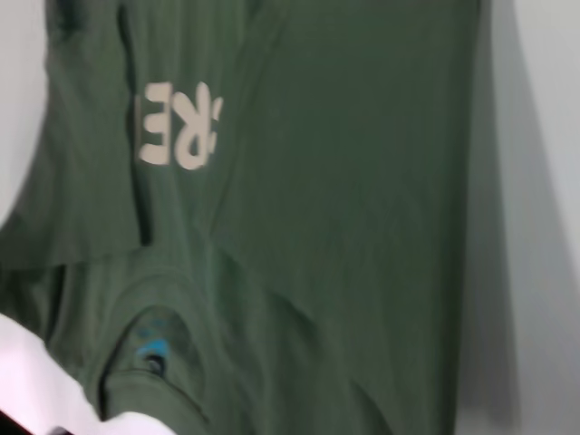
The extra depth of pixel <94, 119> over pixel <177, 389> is 8.6 centimetres.
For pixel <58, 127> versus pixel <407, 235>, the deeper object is pixel <58, 127>.
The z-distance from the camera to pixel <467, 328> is 19.9 centimetres.
